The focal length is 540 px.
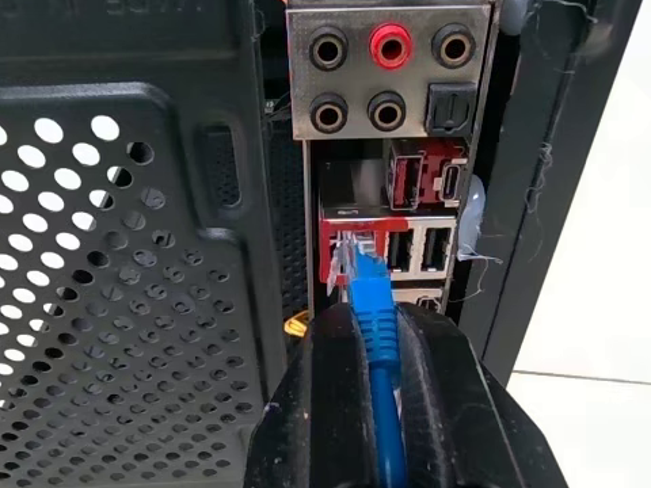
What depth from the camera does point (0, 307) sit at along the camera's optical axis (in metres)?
0.128

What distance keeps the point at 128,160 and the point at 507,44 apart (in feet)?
0.252

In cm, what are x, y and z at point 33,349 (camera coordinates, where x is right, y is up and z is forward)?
(-7.7, -2.8, 13.7)

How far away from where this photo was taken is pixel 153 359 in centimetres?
14.5

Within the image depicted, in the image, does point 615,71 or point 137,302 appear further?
point 137,302

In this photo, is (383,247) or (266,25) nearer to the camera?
(266,25)

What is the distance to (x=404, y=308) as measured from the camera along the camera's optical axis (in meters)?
0.091

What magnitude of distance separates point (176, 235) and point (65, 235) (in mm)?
24

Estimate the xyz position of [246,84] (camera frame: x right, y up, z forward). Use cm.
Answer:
(-1.5, 3.0, 10.2)

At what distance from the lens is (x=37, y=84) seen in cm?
9.7

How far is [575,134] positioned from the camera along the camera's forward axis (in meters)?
0.114

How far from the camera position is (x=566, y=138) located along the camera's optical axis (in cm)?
11.4

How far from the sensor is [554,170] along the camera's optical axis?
0.118 metres

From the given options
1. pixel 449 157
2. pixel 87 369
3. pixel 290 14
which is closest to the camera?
pixel 290 14

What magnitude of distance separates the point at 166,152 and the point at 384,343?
0.057 meters

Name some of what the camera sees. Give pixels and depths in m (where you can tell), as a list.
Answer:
- port [402,250]: 0.132 m
- blue ethernet cable [375,319]

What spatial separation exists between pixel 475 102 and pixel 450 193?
0.021 meters

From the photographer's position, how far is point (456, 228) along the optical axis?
127 mm
